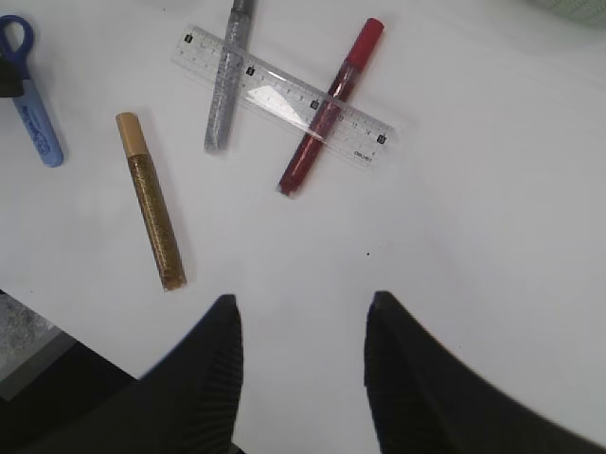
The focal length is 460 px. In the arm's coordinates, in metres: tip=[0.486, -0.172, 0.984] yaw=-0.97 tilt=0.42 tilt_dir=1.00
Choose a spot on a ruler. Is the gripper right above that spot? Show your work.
Ruler: at (358, 139)
Going straight down, the gripper lands at: (344, 233)
Error right in the image ~ 0.009 m
Error up in the image ~ 0.063 m
Image right, in the arm's axes = (cos(yaw), sin(yaw)) = (cos(-0.97), sin(-0.97)) = (0.565, -0.825)
Image up, in the arm's axes = (-sin(yaw), cos(yaw)) = (0.825, 0.565)
Move = error right * image right + error up * image up = 0.009 * (0.565, -0.825) + 0.063 * (0.825, 0.565) = (0.057, 0.028) m
New position = tip + move = (0.486, -0.172) + (0.057, 0.028) = (0.543, -0.144) m
Distance to move = sqrt(0.057**2 + 0.028**2) = 0.064 m
Lined up (within 0.02 m)? 0.064 >= 0.02, so no
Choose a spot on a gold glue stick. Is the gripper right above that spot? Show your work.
Gold glue stick: at (161, 234)
Going straight down, the gripper lands at: (344, 233)
Error right in the image ~ -0.127 m
Error up in the image ~ 0.000 m
Image right, in the arm's axes = (cos(yaw), sin(yaw)) = (cos(-0.97), sin(-0.97)) = (0.565, -0.825)
Image up, in the arm's axes = (-sin(yaw), cos(yaw)) = (0.825, 0.565)
Move = error right * image right + error up * image up = -0.127 * (0.565, -0.825) + 0.000 * (0.825, 0.565) = (-0.072, 0.105) m
New position = tip + move = (0.486, -0.172) + (-0.072, 0.105) = (0.414, -0.067) m
Distance to move = sqrt((-0.072)**2 + 0.105**2) = 0.127 m
Lined up (within 0.02 m)? 0.127 >= 0.02, so no
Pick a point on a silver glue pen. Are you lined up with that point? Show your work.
Silver glue pen: at (239, 26)
Going straight down, the gripper lands at: (344, 233)
Error right in the image ~ -0.072 m
Error up in the image ~ 0.143 m
Image right, in the arm's axes = (cos(yaw), sin(yaw)) = (cos(-0.97), sin(-0.97)) = (0.565, -0.825)
Image up, in the arm's axes = (-sin(yaw), cos(yaw)) = (0.825, 0.565)
Move = error right * image right + error up * image up = -0.072 * (0.565, -0.825) + 0.143 * (0.825, 0.565) = (0.077, 0.140) m
New position = tip + move = (0.486, -0.172) + (0.077, 0.140) = (0.563, -0.032) m
Distance to move = sqrt(0.077**2 + 0.140**2) = 0.160 m
Lined up (within 0.02 m)? 0.160 >= 0.02, so no
